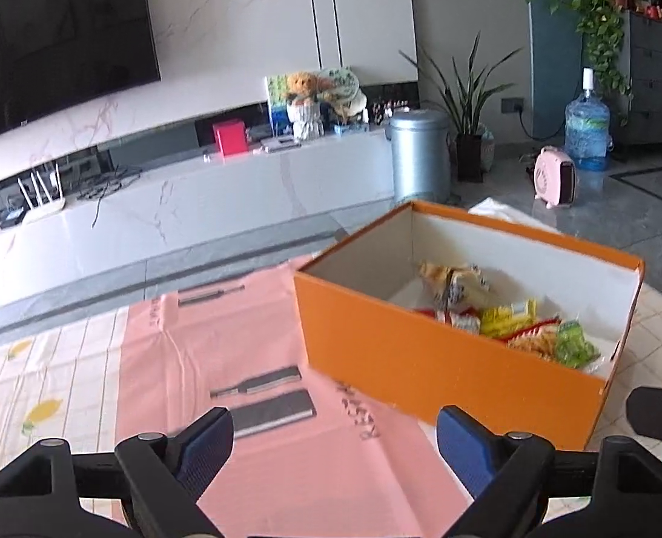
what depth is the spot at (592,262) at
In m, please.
0.426
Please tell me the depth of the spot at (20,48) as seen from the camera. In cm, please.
136.1
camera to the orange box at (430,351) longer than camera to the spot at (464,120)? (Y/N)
N
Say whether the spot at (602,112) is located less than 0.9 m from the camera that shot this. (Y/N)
N
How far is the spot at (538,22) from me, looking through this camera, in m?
2.138
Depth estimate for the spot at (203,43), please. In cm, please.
173.5
